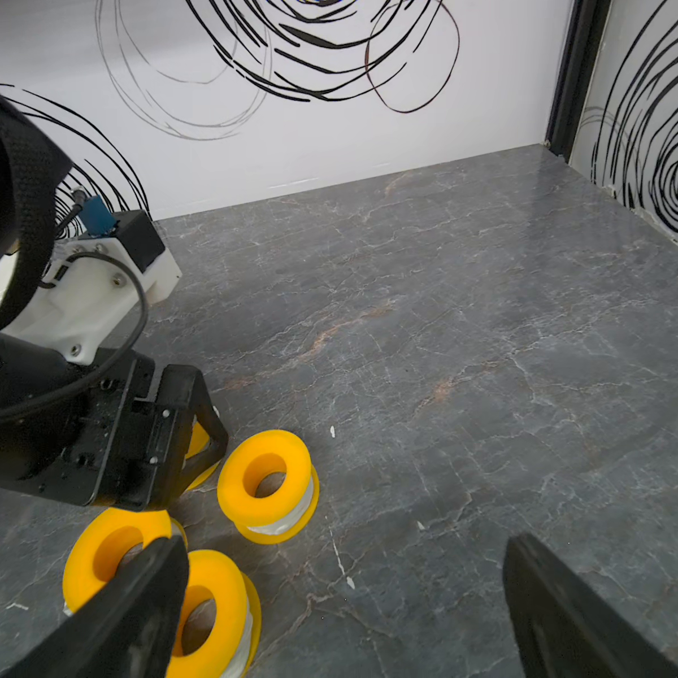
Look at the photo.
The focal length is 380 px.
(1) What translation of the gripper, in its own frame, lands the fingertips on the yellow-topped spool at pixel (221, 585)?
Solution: 6.2cm to the left; 10.0cm down; 5.5cm forward
